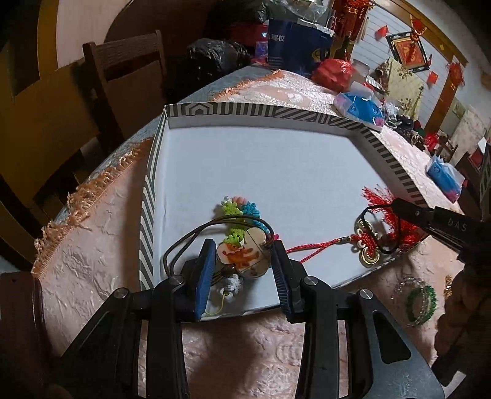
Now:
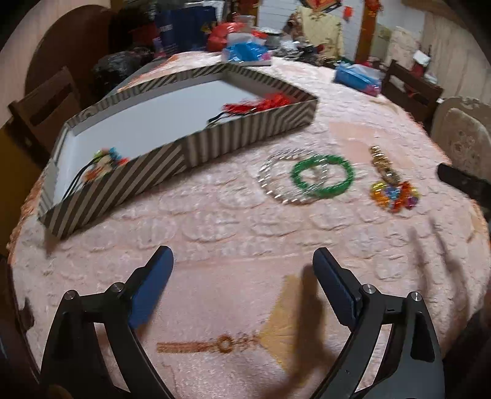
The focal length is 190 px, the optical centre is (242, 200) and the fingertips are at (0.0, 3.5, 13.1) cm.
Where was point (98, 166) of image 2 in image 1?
[248, 247]
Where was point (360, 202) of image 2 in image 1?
[430, 331]
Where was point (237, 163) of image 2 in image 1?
[381, 283]
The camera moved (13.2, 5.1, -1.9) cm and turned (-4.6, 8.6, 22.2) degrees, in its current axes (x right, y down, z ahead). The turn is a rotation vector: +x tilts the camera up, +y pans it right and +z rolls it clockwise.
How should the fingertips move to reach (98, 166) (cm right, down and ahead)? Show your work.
Match in image 1: (248, 247)
Lens distortion: too large to triangulate
Estimated depth: about 14.0 cm
Right of the camera: about -13.7 cm
Down from the camera: about -3.2 cm
From the fingertips = (right, down, depth) - fingertips = (-13.7, -3.2, 14.0) - (0.0, 3.5, 13.1) = (-13.7, -6.7, 0.9) cm
Between the fingers? no
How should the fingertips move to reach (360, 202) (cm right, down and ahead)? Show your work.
Match in image 1: (430, 331)
Lens distortion: too large to triangulate
Estimated depth: about 14.9 cm
Right of the camera: about 10.8 cm
Down from the camera: about 0.1 cm
From the fingertips = (right, down, depth) - fingertips = (10.8, 0.1, 14.9) - (0.0, 3.5, 13.1) = (10.8, -3.4, 1.8) cm
Between the fingers? no
